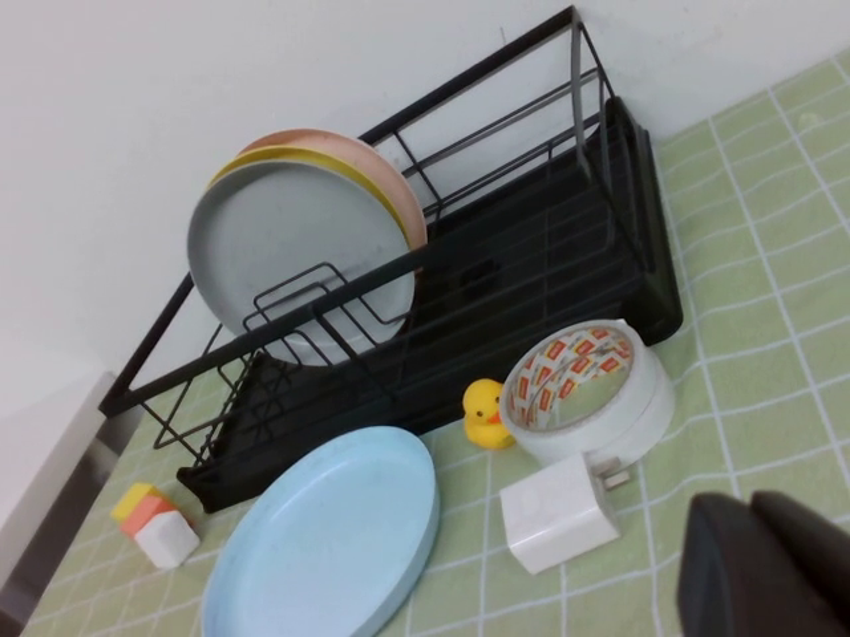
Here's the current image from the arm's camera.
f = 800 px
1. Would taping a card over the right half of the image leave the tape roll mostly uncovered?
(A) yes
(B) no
B
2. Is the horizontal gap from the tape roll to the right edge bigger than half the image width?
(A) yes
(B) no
B
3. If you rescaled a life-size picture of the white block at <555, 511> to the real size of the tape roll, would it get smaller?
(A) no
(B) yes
A
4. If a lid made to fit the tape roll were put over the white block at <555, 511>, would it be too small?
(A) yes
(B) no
B
